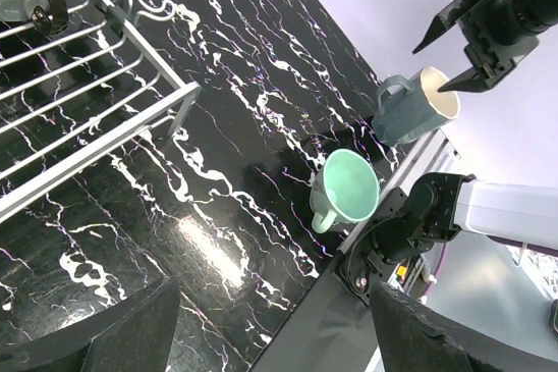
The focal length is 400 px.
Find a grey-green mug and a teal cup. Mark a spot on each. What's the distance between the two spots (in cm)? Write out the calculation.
Grey-green mug: at (416, 110), depth ≈ 55.0 cm
Teal cup: at (344, 197), depth ≈ 51.6 cm
Offset in the image plane ≈ 16.4 cm
Depth offset = 55.0 - 51.6 = 3.4 cm
Total distance = √(offset in the image plane² + depth offset²) = √(16.4² + 3.4²) = 16.7 cm
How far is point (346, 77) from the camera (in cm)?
63.6
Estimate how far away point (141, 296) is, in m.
0.119
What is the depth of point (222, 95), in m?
0.491
